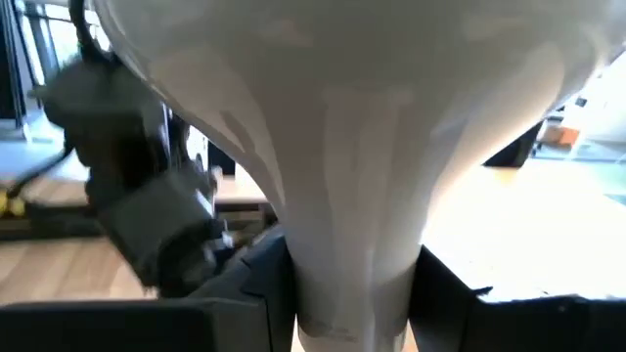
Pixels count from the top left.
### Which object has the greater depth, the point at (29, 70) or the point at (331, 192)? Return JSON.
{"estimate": "point at (29, 70)"}

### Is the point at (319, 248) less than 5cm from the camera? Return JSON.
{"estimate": false}

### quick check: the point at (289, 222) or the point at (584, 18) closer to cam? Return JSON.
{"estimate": "point at (584, 18)"}

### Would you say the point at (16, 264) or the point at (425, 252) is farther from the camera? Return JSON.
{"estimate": "point at (16, 264)"}

